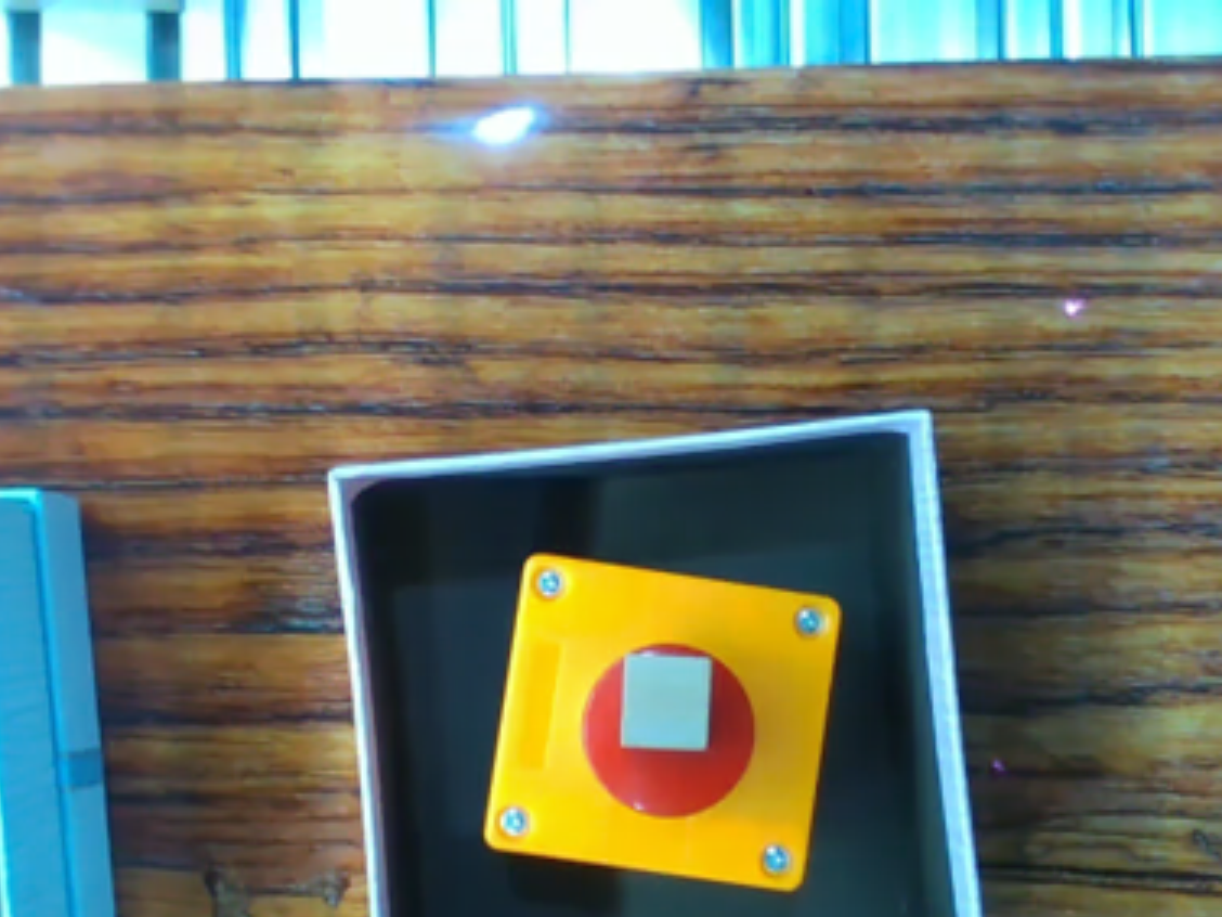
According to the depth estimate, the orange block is 0.336 m from the camera.
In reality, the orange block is 0.077 m wide.
